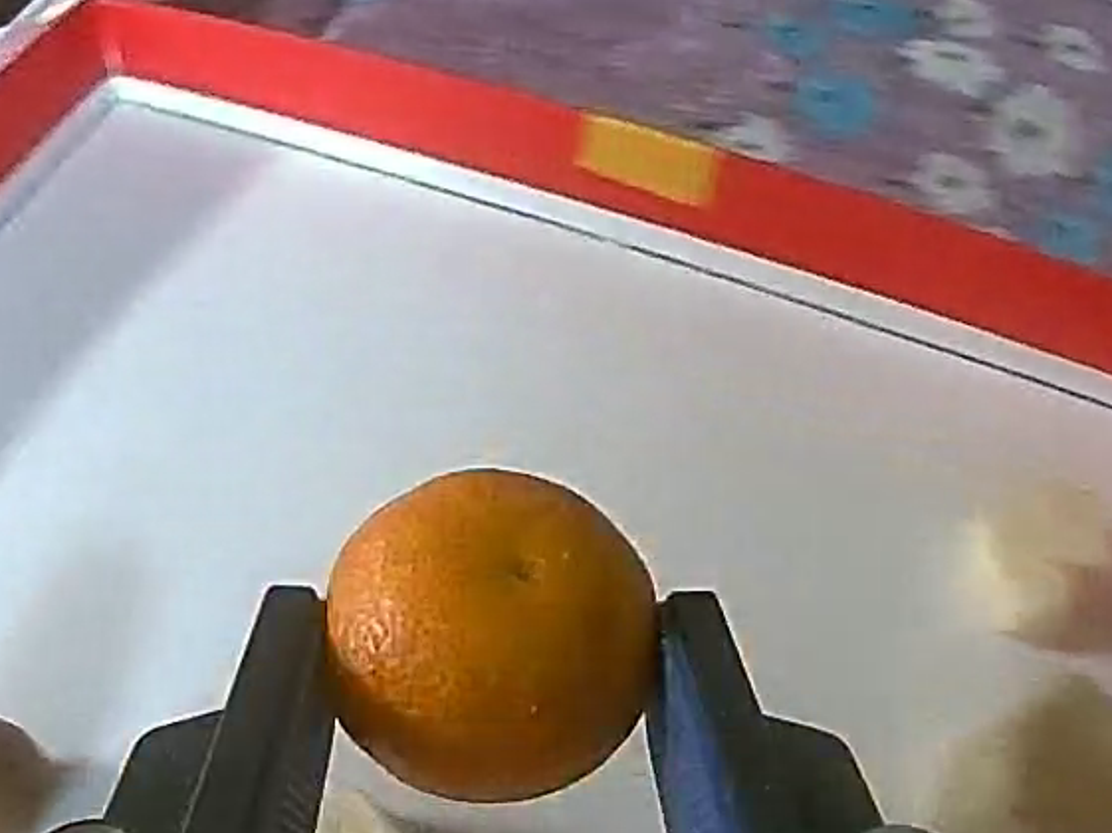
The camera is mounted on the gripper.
**Question:** right or left: where does the orange located at <482, 615> have to go to get to the red-rimmed white tray located at <175, 292>?
**Answer:** left

**Question:** Hey, quick question: would the orange located at <482, 615> be too wide for the gripper if the fingers open to 6.2 cm? (yes/no)
**Answer:** no

**Question:** Would you say the orange located at <482, 615> is closer to the viewer than the red-rimmed white tray located at <175, 292>, or farther from the viewer?
**Answer:** closer

